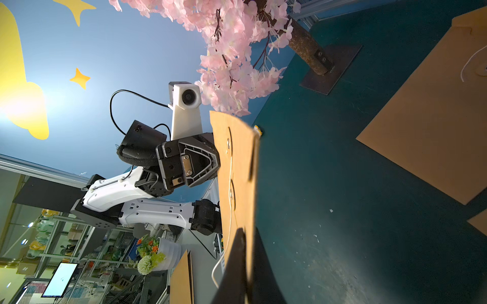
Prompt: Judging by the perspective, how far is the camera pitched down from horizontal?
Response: around 29°

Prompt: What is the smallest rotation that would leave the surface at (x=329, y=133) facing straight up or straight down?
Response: around 0°

